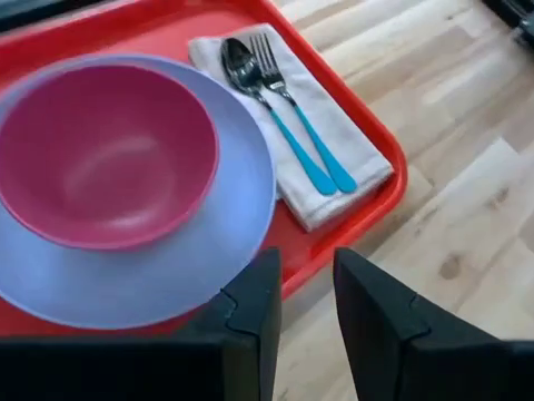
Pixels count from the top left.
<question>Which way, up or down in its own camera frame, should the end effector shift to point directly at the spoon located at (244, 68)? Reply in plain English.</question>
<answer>Aiming the end effector at the spoon located at (244, 68) requires, in the camera image, a move up.</answer>
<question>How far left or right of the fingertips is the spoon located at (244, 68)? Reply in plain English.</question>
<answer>Lining my fingers up with the spoon located at (244, 68) takes a sideways move of 5.0 centimeters left.</answer>
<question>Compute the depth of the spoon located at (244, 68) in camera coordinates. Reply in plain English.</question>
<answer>The depth of the spoon located at (244, 68) is 39.5 centimeters.</answer>
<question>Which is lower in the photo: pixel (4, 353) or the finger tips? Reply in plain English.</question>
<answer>In the photo, pixel (4, 353) appears lower than the finger tips.</answer>
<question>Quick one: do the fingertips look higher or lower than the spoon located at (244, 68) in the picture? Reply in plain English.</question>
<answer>The fingertips are lower in the picture.</answer>
